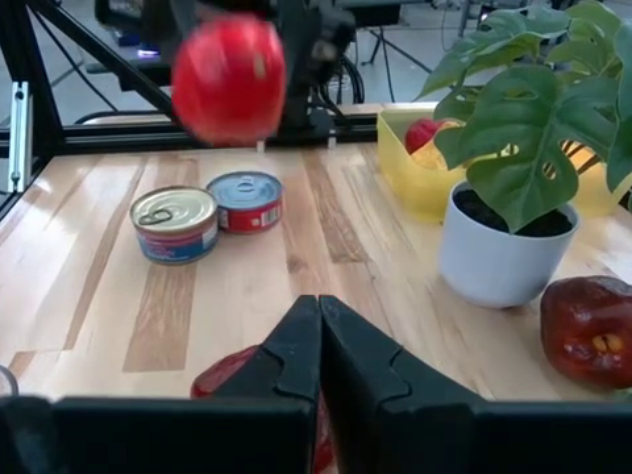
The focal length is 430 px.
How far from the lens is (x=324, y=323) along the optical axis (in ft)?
0.285

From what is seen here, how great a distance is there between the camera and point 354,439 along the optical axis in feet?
0.235

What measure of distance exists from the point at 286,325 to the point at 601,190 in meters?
0.516

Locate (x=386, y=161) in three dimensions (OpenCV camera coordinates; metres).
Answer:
(0.090, -0.098, 0.567)

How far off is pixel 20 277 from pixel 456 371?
0.392 metres

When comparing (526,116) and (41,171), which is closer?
(526,116)

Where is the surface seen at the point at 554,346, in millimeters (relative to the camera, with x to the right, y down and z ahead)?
(161, 74, 303)

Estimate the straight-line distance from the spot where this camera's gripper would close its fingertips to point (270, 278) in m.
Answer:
0.295

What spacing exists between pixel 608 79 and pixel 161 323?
34.1 centimetres

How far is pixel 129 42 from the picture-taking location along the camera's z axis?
886mm

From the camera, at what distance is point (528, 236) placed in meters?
0.321

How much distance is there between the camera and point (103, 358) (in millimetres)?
312

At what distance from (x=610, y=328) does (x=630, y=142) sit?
0.385 ft

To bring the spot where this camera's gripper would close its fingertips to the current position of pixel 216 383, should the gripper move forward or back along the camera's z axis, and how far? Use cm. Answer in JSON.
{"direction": "forward", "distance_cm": 12.5}

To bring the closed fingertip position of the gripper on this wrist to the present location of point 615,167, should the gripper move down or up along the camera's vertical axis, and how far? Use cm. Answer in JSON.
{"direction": "up", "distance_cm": 5.4}

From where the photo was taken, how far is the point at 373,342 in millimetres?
77

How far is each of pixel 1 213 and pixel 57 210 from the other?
2.40 inches

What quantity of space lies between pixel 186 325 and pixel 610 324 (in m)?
0.296

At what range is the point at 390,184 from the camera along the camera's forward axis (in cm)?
56.1

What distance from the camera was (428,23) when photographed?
165.62 inches

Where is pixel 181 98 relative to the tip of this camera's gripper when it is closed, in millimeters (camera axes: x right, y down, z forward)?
(-55, -75, 59)

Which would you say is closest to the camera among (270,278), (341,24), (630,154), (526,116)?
(630,154)

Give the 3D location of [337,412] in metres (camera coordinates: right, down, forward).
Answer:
(0.004, 0.033, 0.081)

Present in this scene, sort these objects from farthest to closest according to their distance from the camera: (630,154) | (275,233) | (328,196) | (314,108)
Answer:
1. (314,108)
2. (328,196)
3. (275,233)
4. (630,154)

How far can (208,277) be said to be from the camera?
1.303 feet

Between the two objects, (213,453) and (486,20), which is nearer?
(213,453)

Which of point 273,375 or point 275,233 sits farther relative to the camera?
point 275,233
